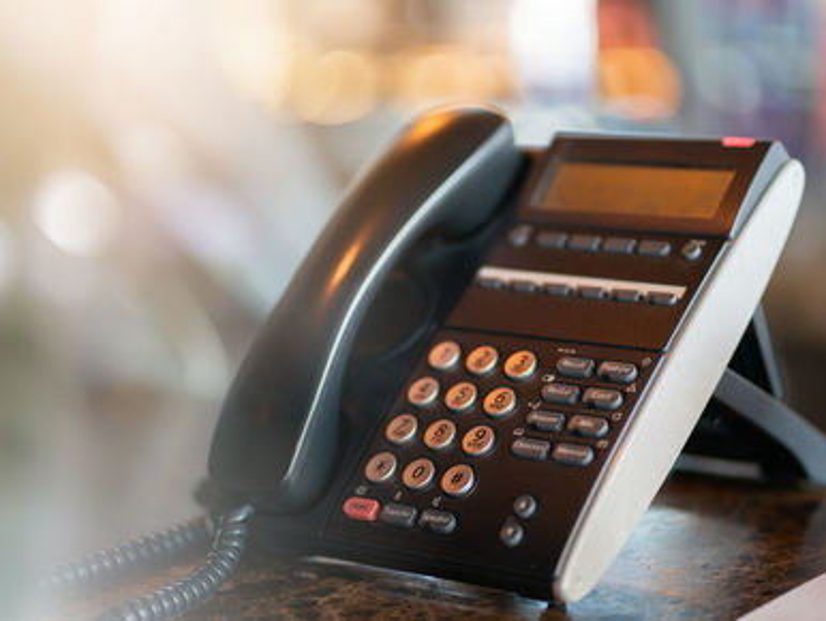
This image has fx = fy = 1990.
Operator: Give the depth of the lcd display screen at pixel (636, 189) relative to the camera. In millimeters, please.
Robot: Around 831 mm.
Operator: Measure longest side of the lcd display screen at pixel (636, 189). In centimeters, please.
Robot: Around 7.5 cm.
